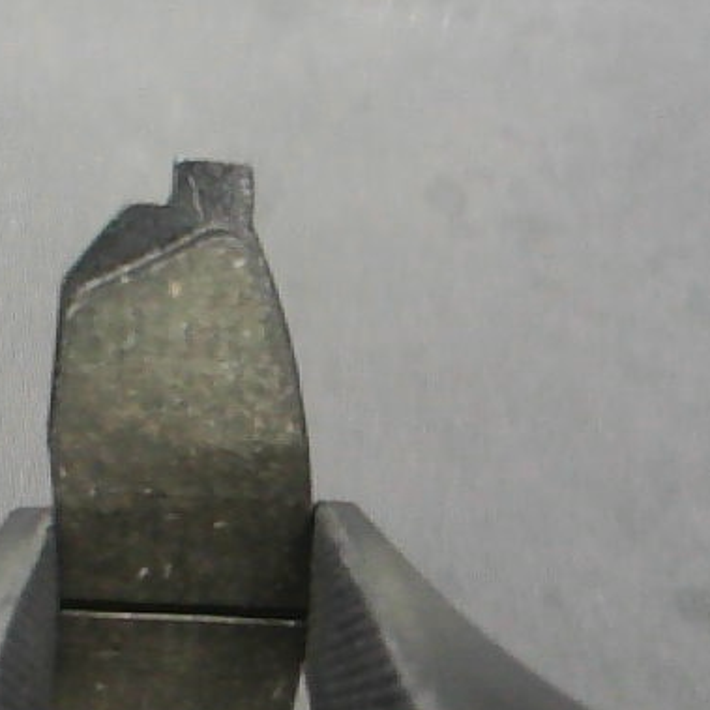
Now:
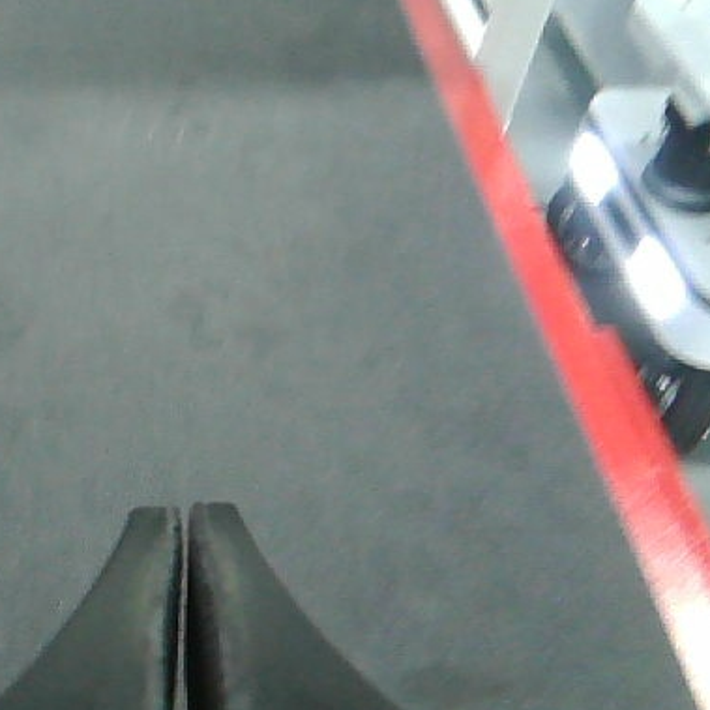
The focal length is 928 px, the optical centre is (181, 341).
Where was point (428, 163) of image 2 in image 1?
out of view
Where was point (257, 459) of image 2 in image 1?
[520, 352]
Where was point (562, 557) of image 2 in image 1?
out of view
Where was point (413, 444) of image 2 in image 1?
[705, 352]
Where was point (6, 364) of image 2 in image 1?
hidden
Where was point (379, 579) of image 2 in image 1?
[657, 488]
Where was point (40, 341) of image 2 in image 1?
[289, 218]
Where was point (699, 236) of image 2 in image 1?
out of view
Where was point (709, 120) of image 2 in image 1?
out of view
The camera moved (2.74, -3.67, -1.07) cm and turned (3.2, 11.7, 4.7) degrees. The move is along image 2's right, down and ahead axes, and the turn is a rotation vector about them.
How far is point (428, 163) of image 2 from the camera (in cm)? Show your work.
Match in image 1: out of view, so can't triangulate
Estimated depth ≈ 59.5 cm
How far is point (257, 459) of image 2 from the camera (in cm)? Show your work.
Match in image 1: (520, 352)
Lens distortion: small
Without the rotation = (520, 352) rotated by (-3.2, -11.7, -4.7) degrees = (320, 383)
Shift in y = 383 − 459 = -76 px
Pixels from centre = 383 − 341 = 42 px
Depth = (focal length × move down − pixels from centre × move ahead) / shift = (928 × (-3.67) − 42 × (-1.07)) / (-76) = (-3405.76 − (-44.94)) / (-76) = -3360.82 / (-76) = 44.2 cm
